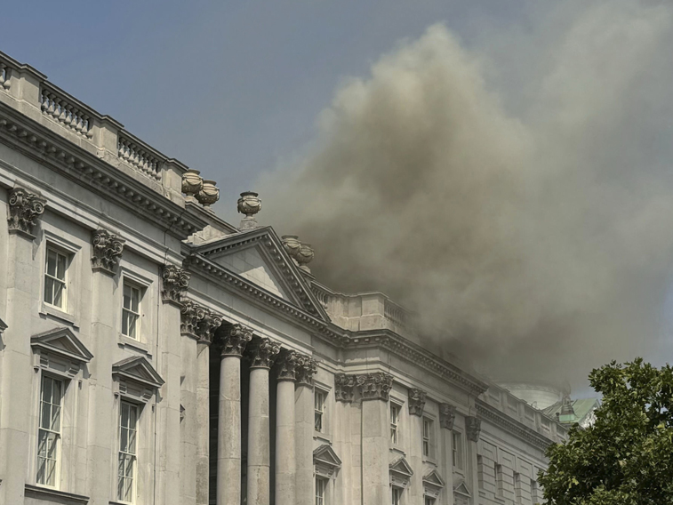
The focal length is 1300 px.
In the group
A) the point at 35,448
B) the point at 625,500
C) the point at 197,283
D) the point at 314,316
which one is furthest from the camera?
the point at 314,316

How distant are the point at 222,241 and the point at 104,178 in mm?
9594

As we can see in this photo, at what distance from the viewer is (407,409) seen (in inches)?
2146

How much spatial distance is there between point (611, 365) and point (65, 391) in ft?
52.9

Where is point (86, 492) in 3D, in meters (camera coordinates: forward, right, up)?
(31.11, -6.02, -5.78)

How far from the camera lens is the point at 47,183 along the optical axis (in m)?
31.4

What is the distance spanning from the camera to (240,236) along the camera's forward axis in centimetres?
4366

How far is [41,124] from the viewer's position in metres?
31.1

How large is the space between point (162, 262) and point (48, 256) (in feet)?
16.1

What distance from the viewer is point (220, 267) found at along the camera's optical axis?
4199 cm

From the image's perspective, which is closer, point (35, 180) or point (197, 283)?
point (35, 180)

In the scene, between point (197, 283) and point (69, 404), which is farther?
point (197, 283)

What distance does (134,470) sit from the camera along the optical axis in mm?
33773

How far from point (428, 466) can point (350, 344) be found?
23.8 feet

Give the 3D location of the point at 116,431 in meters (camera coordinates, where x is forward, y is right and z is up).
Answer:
(32.58, -5.56, -4.52)

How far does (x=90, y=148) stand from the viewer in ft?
110

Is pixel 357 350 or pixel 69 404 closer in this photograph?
pixel 69 404

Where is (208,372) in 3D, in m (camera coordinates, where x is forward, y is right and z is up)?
(41.62, -4.12, -3.85)

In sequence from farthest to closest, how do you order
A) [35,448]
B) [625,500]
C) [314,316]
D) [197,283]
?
[314,316]
[197,283]
[625,500]
[35,448]

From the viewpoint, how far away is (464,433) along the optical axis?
60841 mm

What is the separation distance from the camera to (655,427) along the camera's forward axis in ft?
118

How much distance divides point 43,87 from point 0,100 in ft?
9.12

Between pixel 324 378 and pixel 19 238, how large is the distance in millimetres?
22485
